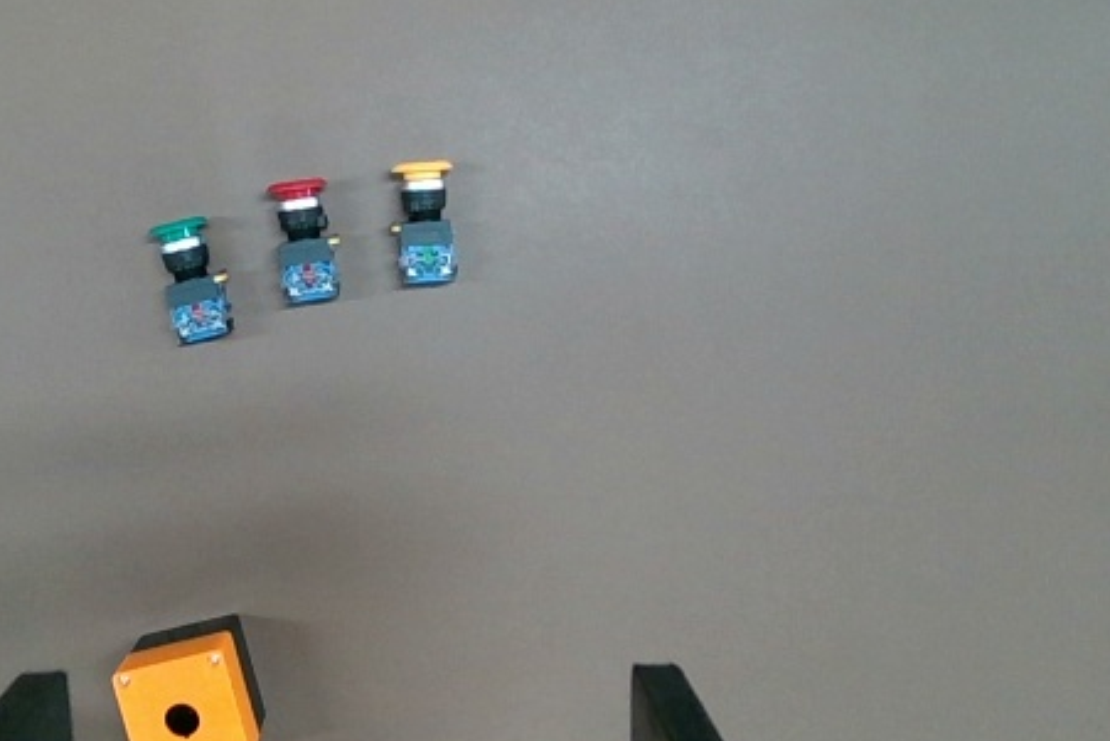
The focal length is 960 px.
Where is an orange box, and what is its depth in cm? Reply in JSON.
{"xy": [188, 692], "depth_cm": 60.2}
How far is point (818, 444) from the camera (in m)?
0.646
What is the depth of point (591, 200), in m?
0.631
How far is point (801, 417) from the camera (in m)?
0.644
